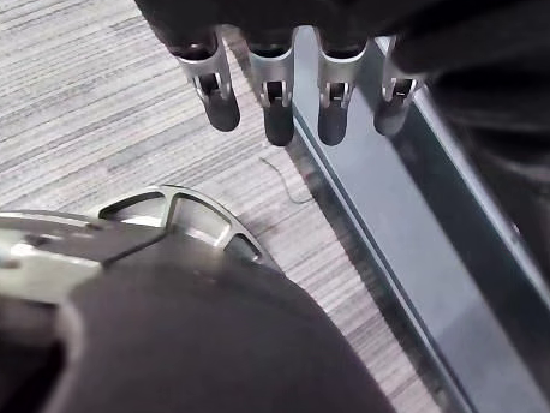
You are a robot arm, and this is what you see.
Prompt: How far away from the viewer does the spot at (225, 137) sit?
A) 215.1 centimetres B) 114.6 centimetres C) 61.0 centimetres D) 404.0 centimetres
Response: C

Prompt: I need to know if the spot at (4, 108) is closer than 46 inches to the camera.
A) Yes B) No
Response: A

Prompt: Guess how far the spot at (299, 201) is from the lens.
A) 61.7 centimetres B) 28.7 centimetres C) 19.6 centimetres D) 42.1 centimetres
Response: A

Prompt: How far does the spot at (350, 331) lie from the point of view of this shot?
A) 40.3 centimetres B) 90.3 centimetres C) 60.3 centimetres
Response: C

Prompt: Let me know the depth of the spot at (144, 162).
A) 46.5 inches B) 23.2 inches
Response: B

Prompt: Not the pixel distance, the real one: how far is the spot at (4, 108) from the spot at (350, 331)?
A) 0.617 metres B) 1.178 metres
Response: A

